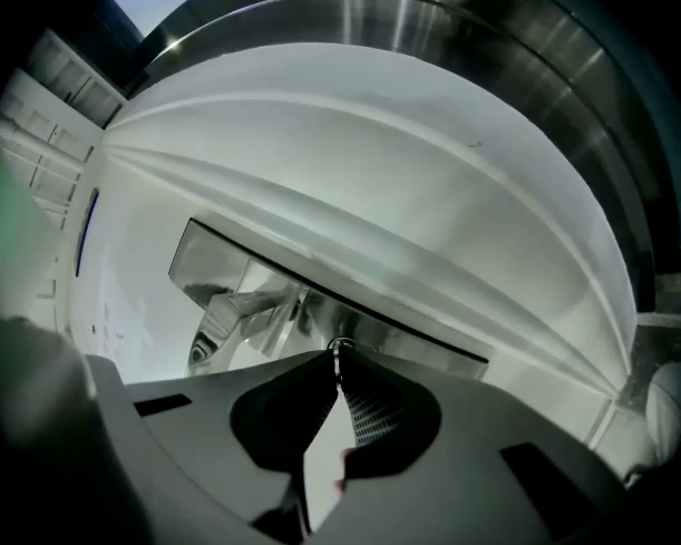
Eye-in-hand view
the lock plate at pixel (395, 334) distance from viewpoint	12.0 cm
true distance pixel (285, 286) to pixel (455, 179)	13.7 cm
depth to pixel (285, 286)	12.2 cm
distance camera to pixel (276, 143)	9.8 cm
